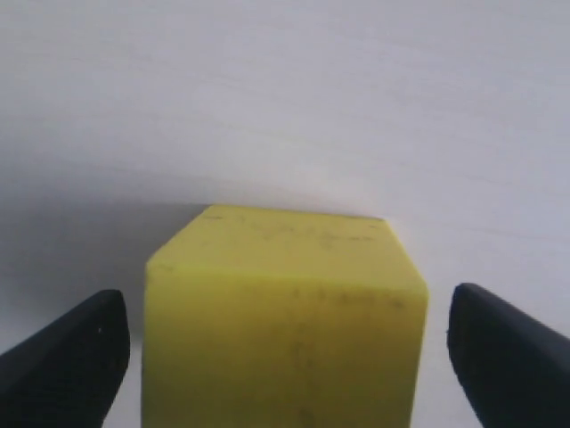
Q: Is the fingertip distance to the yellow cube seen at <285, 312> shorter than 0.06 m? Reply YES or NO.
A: YES.
